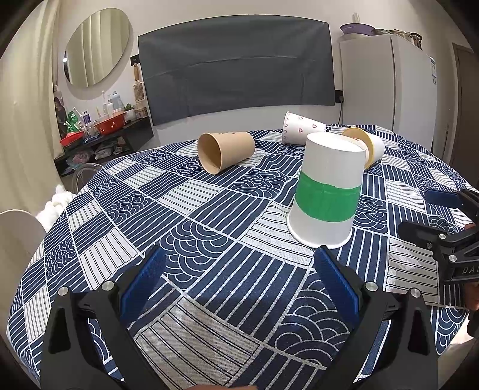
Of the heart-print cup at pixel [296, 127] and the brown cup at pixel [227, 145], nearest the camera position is the brown cup.
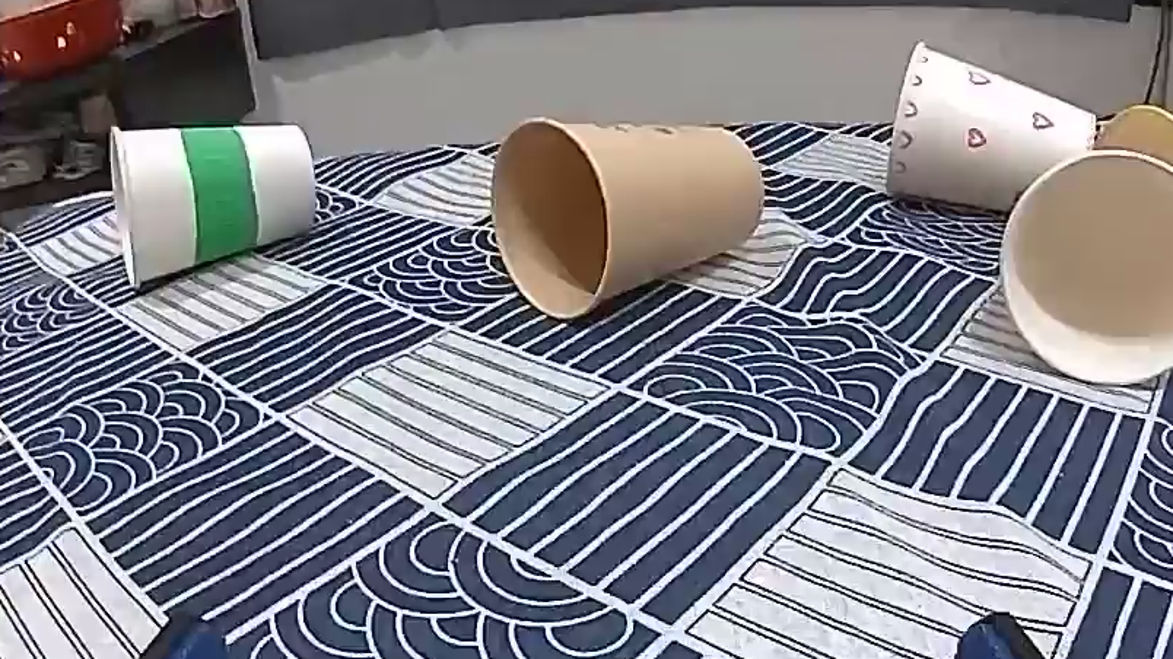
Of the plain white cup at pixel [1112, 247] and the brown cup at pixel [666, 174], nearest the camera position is the plain white cup.
